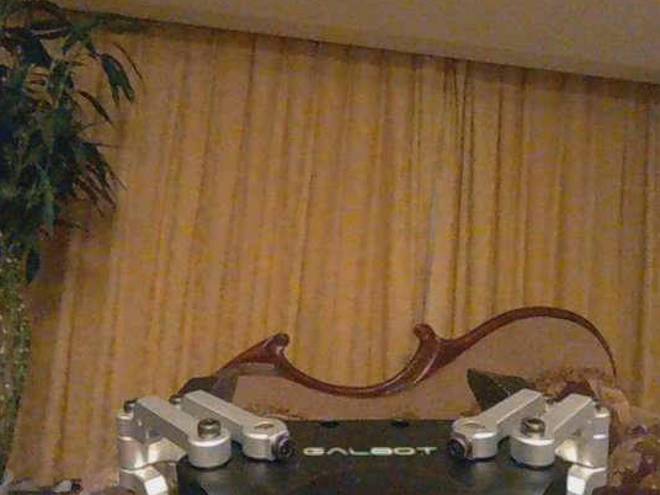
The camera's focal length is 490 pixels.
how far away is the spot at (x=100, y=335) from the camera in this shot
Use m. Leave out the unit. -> 2.25
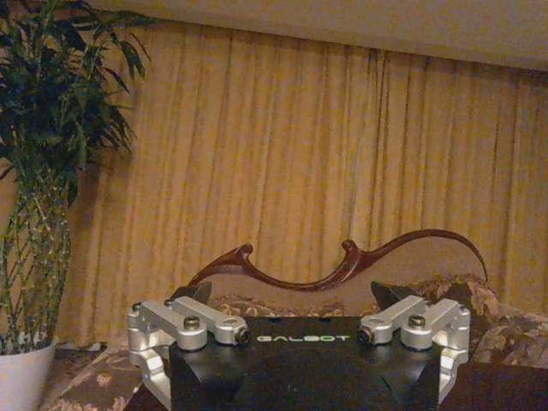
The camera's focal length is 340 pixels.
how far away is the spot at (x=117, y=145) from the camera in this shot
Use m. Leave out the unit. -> 1.96
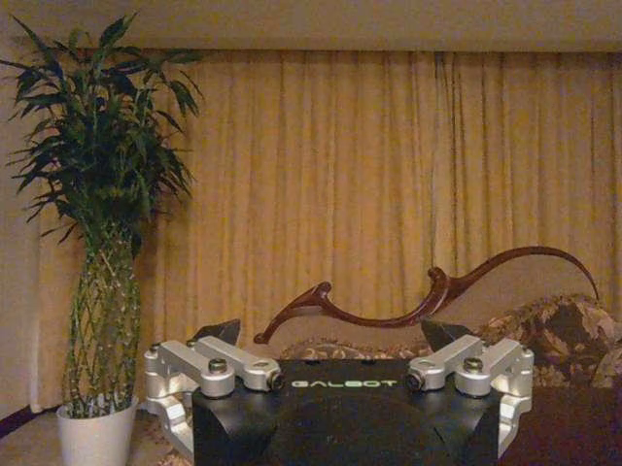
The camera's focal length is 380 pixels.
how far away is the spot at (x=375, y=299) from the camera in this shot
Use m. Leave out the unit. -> 2.42
